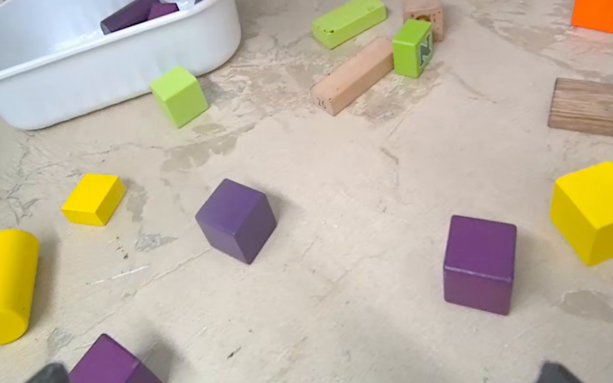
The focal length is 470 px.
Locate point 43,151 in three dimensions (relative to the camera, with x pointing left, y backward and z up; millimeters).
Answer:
(222, -392, 33)

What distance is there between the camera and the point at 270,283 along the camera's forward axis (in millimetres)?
270

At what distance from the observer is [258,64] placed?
1.327 ft

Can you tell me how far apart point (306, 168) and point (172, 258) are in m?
0.100

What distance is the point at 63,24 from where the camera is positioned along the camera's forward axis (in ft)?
1.587

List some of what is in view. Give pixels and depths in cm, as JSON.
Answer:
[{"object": "worktop", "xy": [365, 164], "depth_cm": 30.7}]

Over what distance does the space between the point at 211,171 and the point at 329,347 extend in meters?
0.149

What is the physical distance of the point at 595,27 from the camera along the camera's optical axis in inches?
13.14

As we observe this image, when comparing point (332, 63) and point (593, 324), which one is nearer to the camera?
point (593, 324)

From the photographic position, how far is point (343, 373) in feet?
0.759

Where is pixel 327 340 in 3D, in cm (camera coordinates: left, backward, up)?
(-1.0, -24.3, -6.8)

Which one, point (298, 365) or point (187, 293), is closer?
point (298, 365)

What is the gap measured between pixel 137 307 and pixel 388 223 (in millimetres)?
152

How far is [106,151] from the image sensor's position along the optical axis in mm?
374

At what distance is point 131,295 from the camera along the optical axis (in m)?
0.285

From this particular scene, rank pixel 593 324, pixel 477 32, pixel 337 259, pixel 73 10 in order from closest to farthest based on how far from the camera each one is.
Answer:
pixel 593 324
pixel 337 259
pixel 477 32
pixel 73 10

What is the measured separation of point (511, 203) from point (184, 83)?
9.62 inches

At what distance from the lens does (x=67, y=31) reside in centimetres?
48.9
